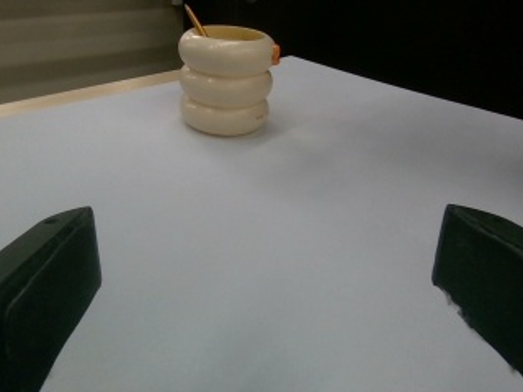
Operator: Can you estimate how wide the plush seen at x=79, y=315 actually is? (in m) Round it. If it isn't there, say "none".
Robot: none
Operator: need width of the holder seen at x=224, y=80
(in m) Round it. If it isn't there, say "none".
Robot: Around 0.10 m across.
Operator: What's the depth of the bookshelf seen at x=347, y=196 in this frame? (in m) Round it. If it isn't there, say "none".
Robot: none
